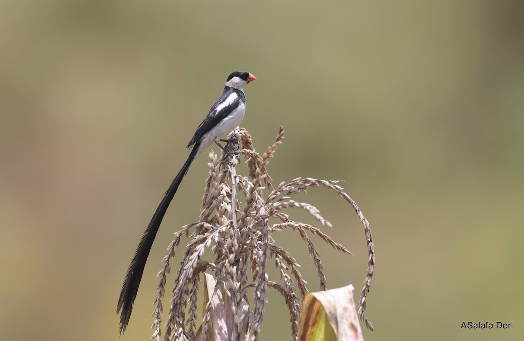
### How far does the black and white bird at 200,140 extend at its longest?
Best guess, 28.0 centimetres.

